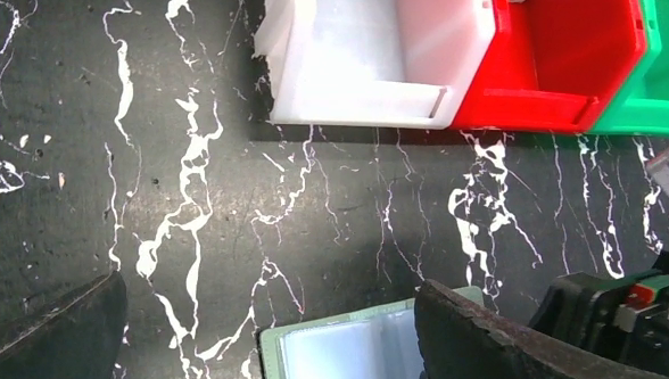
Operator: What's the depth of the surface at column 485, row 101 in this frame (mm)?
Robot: That's 330 millimeters.
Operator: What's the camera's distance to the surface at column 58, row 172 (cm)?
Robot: Close to 25.4 centimeters.
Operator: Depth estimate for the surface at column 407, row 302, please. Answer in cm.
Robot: 32.8 centimeters from the camera.
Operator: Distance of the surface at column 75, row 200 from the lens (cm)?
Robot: Close to 25.5 centimeters.
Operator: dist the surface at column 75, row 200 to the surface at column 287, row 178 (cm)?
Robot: My estimate is 12.5 centimeters.
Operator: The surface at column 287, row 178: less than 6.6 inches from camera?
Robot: No
